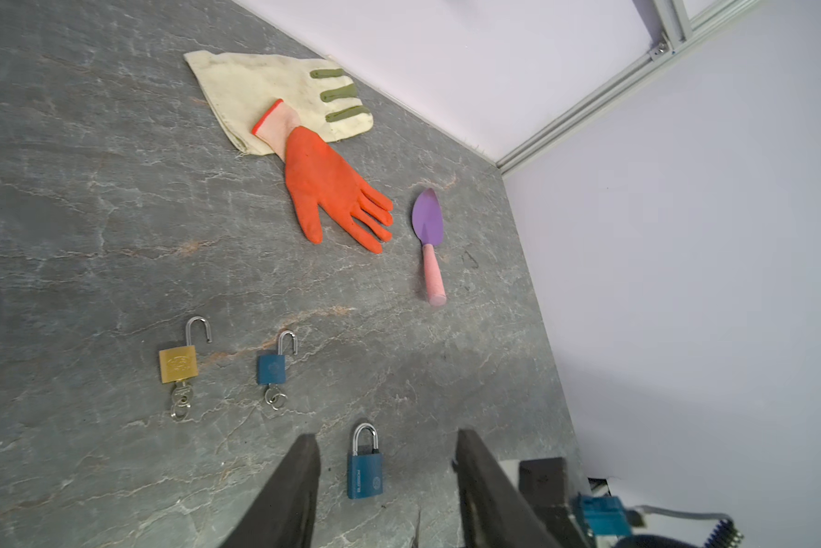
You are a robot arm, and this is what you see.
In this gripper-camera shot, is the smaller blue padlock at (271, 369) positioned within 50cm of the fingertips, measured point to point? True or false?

True.

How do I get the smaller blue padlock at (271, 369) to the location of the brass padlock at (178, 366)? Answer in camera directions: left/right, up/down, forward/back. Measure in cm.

6.0cm left, 1.4cm up, 4.3cm back.

